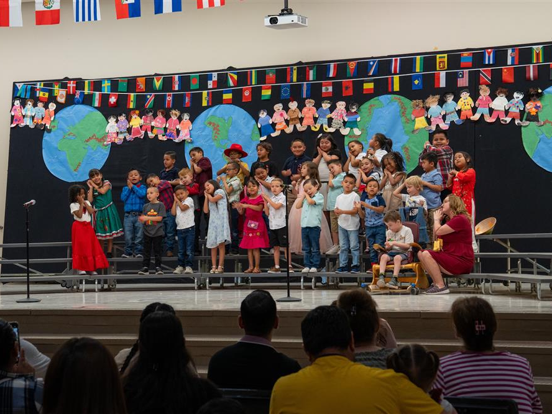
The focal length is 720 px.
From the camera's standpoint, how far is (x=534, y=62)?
9447 millimetres

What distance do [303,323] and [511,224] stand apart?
24.5 feet

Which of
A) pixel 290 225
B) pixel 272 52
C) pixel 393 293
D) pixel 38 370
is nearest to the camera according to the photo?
pixel 38 370

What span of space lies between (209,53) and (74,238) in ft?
12.5

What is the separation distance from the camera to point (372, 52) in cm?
1047

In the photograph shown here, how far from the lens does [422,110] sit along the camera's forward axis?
9.94m

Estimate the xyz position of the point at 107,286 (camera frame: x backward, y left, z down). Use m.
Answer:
(-9.81, 2.30, 1.08)

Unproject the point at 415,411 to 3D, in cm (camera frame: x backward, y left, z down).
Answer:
(-253, -49, 71)

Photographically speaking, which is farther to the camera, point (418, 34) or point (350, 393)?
point (418, 34)

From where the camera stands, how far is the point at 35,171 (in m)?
11.9

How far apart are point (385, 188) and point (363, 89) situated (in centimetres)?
224

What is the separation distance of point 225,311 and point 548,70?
18.7ft

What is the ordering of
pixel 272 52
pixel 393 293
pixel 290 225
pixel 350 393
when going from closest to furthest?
pixel 350 393
pixel 393 293
pixel 290 225
pixel 272 52

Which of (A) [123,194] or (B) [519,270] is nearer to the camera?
(B) [519,270]

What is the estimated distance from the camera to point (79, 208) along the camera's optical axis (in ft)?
30.5

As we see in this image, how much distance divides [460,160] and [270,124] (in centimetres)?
330

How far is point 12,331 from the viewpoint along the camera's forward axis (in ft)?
8.80

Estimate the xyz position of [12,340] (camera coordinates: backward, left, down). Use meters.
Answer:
(-2.67, 0.98, 0.49)

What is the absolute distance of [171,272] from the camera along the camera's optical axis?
9292 mm

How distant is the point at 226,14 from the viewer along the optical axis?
11.3 metres

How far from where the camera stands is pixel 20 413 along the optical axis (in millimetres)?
2503

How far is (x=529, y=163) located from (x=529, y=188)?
335 mm

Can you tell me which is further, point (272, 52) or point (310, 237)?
point (272, 52)
